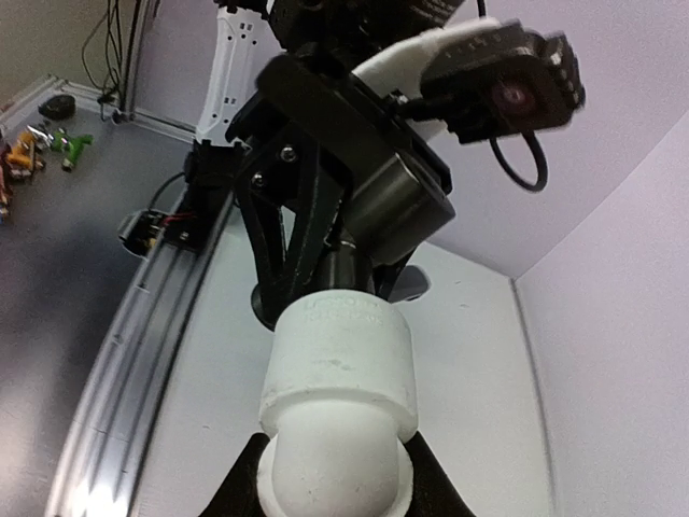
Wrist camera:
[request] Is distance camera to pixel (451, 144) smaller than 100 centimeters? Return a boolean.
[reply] True
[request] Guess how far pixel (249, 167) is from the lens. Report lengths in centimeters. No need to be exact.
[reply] 15 centimeters.
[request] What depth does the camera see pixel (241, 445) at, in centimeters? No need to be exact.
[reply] 42 centimeters.
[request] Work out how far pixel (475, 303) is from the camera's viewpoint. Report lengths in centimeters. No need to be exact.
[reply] 79 centimeters.
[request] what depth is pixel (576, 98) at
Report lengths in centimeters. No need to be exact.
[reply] 9 centimeters.
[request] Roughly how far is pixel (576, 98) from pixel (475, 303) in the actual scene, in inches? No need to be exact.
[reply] 30 inches.
